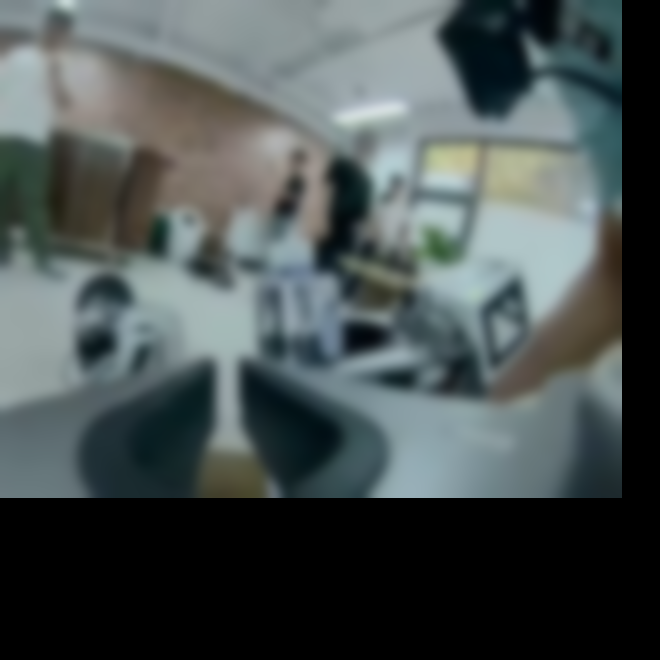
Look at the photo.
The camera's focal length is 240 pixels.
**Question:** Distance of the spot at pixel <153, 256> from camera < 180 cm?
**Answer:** no

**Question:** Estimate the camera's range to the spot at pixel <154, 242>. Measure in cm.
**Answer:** about 232 cm

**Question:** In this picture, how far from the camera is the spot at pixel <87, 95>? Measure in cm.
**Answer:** about 167 cm

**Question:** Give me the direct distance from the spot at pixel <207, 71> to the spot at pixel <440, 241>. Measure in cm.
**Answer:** about 344 cm

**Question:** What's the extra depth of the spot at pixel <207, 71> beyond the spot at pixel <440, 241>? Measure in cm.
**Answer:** about 170 cm

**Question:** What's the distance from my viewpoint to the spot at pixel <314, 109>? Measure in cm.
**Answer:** about 358 cm

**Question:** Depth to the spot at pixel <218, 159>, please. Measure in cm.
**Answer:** about 303 cm

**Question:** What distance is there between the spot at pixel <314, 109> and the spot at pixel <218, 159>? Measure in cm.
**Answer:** about 178 cm

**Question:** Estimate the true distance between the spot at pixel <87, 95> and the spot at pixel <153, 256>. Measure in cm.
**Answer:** about 224 cm

